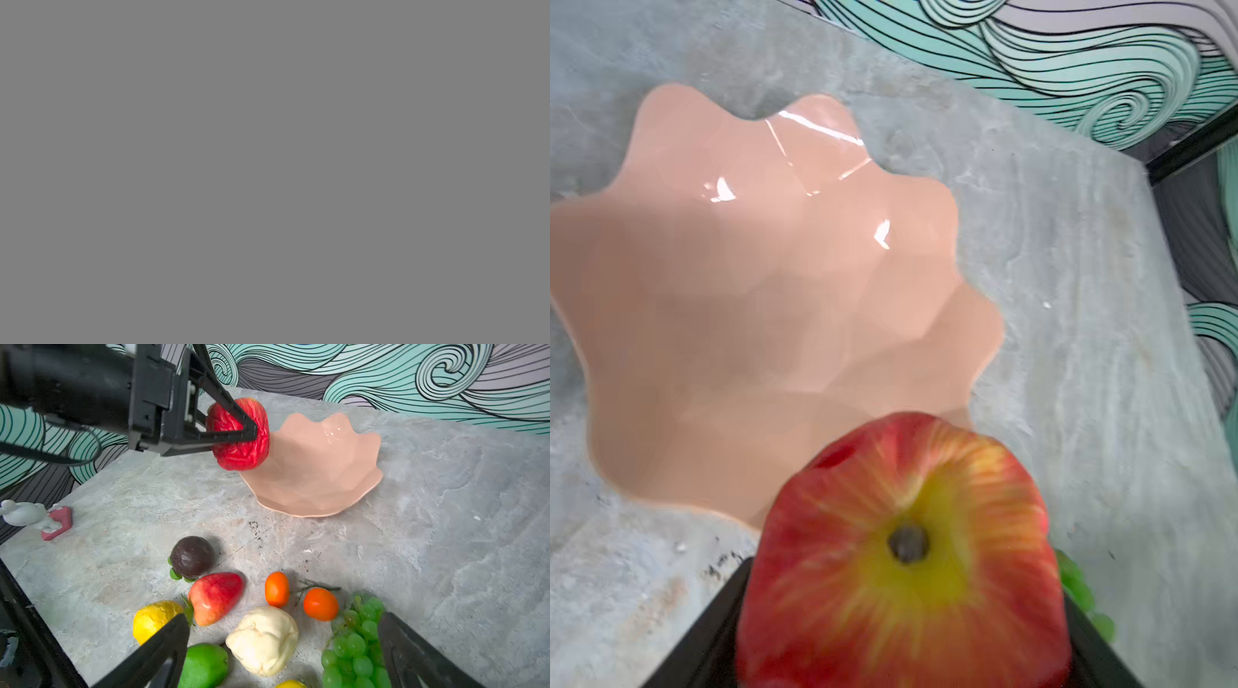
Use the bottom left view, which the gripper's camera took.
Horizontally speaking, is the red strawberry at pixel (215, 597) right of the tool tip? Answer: no
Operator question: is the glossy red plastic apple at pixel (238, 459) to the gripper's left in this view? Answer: yes
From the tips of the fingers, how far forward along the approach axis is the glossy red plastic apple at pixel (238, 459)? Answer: roughly 14.5 cm
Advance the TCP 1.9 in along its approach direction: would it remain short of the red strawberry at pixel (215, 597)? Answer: yes
